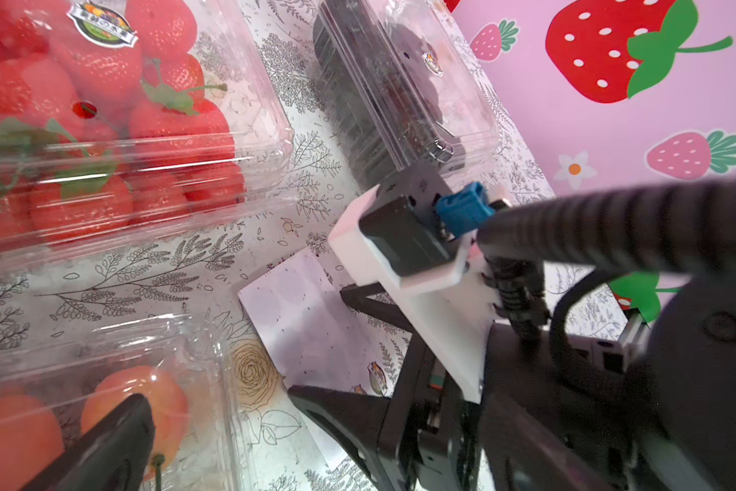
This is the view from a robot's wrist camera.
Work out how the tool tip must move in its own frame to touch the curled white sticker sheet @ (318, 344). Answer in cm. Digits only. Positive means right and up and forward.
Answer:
(-0.2, -9.1, 10.6)
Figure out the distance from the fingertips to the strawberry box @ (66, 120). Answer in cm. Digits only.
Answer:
14.7
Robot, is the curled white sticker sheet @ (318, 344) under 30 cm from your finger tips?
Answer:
Yes
